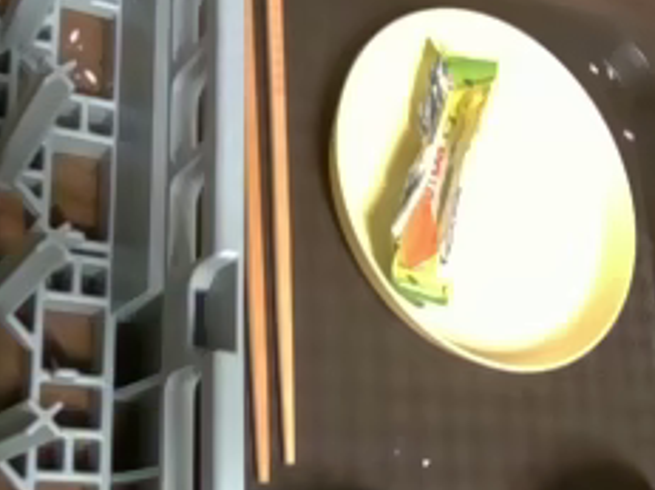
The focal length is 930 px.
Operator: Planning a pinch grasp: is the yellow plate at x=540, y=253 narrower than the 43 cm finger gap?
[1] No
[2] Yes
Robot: [2]
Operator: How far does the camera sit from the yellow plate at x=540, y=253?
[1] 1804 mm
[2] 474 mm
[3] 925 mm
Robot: [2]
